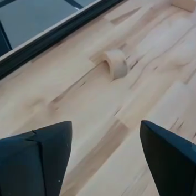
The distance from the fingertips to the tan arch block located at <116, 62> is 24.0 centimetres.
